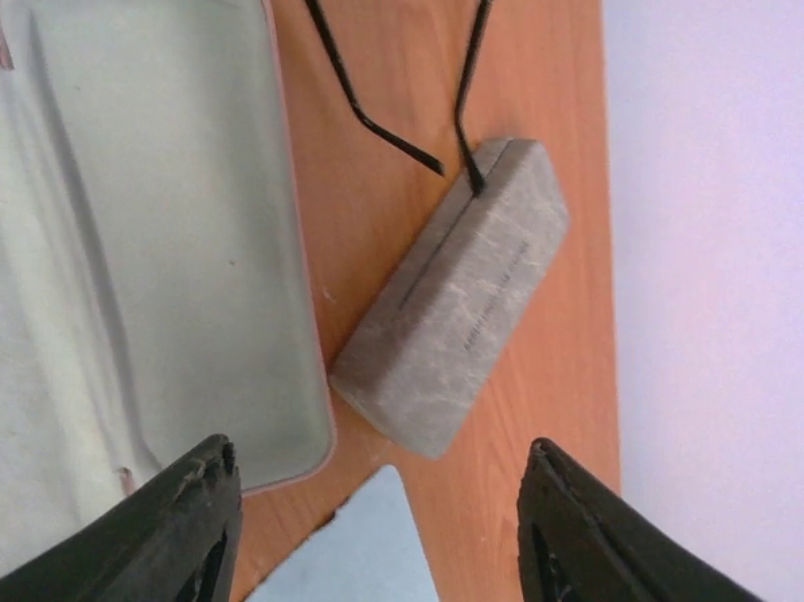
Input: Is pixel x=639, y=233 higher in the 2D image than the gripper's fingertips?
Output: Yes.
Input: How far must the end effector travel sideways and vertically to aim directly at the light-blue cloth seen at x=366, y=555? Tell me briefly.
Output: It needs 0.3 inches to the left and 7.1 inches down.
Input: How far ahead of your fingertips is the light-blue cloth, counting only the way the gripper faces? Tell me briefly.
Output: Looks like 4.1 inches.
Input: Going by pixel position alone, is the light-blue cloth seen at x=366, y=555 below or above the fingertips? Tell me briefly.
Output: In the camera image, the light-blue cloth seen at x=366, y=555 is below the fingertips.
